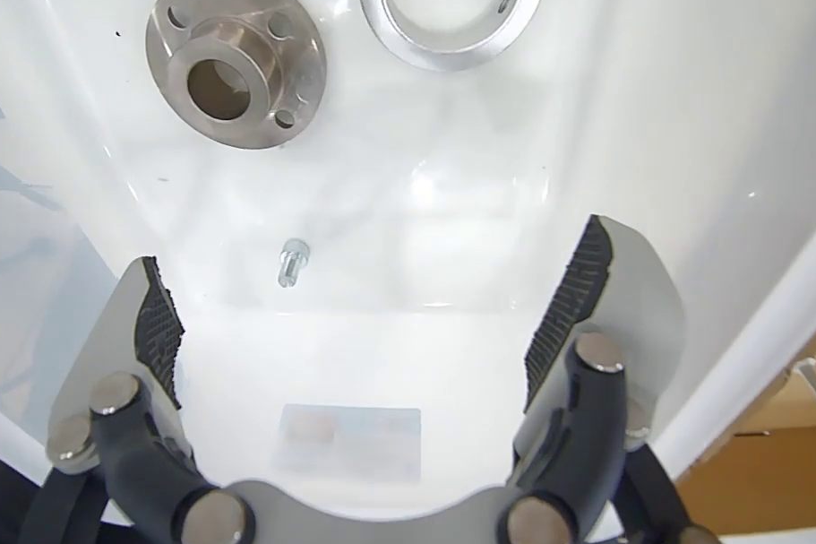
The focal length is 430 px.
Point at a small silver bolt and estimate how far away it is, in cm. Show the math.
Pixel: (293, 256)
Opposite edges: (284, 287), (300, 239)
Apparent size = √((300 − 284)² + (287 − 239)²) = 51 px
Real size ≈ 2.3 cm
Depth = focal length × real size ÷ apparent size = 430 × 2.3 ÷ 51 = 19.4 cm
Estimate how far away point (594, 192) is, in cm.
16.7
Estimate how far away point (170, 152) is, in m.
0.165
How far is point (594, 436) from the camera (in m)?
0.069
